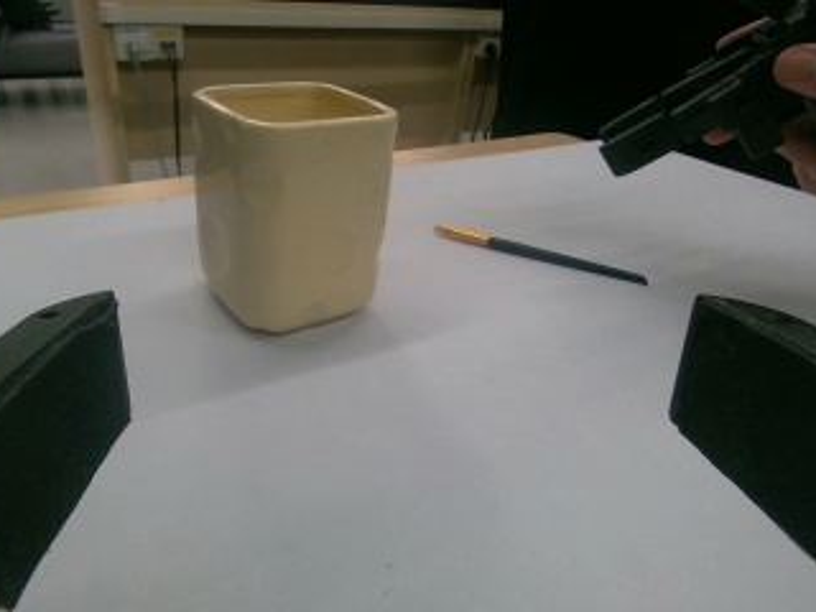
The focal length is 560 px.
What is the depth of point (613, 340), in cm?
31.9
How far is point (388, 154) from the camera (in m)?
0.267
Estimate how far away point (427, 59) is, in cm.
184.2
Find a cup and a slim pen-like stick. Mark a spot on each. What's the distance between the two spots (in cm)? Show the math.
Cup: at (294, 136), depth ≈ 23.4 cm
Slim pen-like stick: at (452, 233), depth ≈ 41.9 cm
Difference across the image ≈ 10.5 cm
Depth difference = 41.9 - 23.4 = 18.5 cm
Total distance = sqrt(difference across the image^2 + depth difference^2) = sqrt(10.5^2 + 18.5^2) = 21.3 cm
